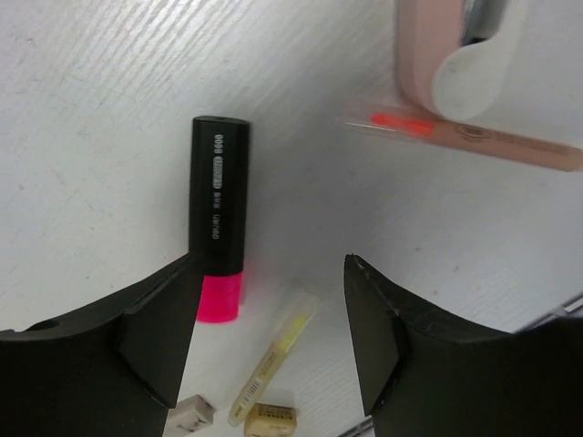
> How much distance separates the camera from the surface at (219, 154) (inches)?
Roughly 5.9 in
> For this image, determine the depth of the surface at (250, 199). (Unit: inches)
Roughly 6.8 in
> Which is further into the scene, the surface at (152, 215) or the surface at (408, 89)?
The surface at (152, 215)
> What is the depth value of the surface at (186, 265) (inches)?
Roughly 5.1 in
